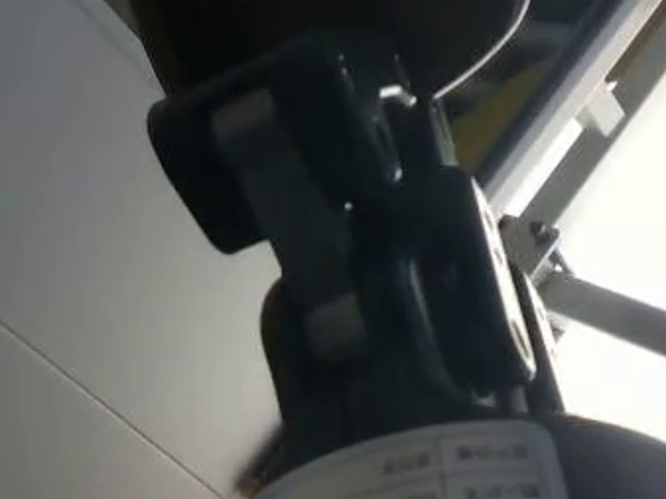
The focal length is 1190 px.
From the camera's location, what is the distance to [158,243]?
1.701 metres

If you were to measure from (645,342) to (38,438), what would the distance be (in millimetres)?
1195

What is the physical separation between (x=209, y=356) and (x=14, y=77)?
564 millimetres

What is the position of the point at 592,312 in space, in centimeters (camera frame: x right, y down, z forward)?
(50.4, 12.3, 241.5)

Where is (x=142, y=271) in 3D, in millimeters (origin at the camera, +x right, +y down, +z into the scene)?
(-272, 31, 1699)

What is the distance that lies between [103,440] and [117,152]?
0.441 meters

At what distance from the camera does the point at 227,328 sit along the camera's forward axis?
6.047 ft

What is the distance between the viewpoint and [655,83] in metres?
2.422

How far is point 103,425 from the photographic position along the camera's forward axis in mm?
1741

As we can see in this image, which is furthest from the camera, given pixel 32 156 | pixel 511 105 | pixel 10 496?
pixel 511 105

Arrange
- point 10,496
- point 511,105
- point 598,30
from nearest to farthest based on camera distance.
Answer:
point 10,496
point 598,30
point 511,105

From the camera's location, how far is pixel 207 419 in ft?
6.152

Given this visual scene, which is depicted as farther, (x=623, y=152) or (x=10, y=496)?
(x=623, y=152)

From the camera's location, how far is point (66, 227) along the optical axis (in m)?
1.593

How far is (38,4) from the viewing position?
1.466 metres

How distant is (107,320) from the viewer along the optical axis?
168.6cm

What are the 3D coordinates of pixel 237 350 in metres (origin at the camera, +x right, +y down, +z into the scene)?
(-0.149, 0.158, 1.871)

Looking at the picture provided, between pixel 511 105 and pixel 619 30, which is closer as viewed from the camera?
pixel 619 30

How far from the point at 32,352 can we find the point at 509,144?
1.078 m

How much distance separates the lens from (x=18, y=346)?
5.271 ft

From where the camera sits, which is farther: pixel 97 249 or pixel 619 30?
pixel 619 30

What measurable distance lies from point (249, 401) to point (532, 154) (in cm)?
77.5

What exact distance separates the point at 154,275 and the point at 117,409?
211 mm
